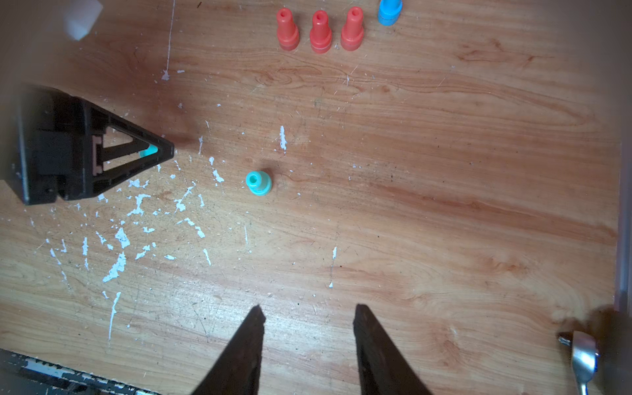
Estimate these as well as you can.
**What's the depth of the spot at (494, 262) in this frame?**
The estimated depth of the spot at (494, 262) from the camera is 24.2 centimetres.

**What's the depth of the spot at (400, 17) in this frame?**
The estimated depth of the spot at (400, 17) from the camera is 27.6 centimetres.

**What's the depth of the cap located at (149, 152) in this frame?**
The estimated depth of the cap located at (149, 152) from the camera is 24.5 centimetres.

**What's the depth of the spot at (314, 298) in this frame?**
The estimated depth of the spot at (314, 298) from the camera is 24.9 centimetres.

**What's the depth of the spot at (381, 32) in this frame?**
The estimated depth of the spot at (381, 32) from the camera is 27.5 centimetres.

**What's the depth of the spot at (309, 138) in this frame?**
The estimated depth of the spot at (309, 138) from the camera is 26.7 centimetres.

